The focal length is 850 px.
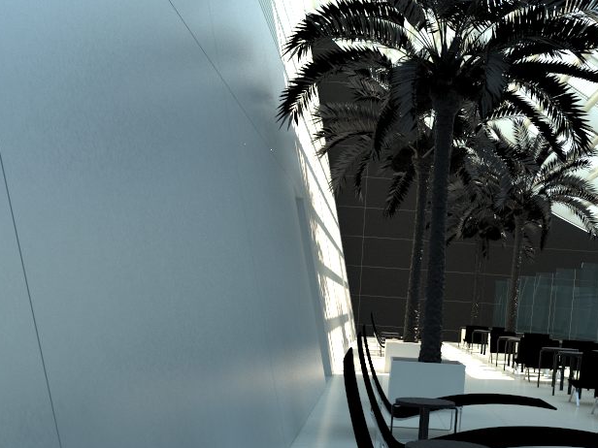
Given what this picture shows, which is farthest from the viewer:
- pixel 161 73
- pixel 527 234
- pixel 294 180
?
pixel 527 234

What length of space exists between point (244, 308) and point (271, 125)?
18.5 ft

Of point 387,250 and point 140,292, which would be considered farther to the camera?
point 387,250

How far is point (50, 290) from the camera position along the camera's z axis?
275 centimetres

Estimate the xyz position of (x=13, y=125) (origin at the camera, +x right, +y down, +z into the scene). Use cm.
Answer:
(-86, -28, 277)

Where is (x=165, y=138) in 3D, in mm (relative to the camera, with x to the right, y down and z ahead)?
(-724, -449, 4950)

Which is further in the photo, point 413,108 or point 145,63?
point 413,108

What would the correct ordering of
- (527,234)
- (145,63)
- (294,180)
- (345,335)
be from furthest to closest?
(527,234) → (345,335) → (294,180) → (145,63)

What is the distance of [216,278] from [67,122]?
2.48 m

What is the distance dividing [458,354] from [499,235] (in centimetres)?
791

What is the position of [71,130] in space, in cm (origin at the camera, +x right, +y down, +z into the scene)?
(-82, -32, 333)

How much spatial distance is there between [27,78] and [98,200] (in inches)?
23.8

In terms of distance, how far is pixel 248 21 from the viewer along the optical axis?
11171 mm

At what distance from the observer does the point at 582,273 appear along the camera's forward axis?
1930cm

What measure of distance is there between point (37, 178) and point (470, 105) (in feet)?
37.1

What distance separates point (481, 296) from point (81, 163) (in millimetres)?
33767

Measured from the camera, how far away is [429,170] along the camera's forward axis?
17.7 m

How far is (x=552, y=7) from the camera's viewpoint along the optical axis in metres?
11.2

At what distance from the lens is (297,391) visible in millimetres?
9215

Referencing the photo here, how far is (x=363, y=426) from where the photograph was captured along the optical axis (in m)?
3.94

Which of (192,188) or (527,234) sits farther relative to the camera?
(527,234)

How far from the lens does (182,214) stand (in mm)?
5001

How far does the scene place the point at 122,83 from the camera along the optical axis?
13.9 feet
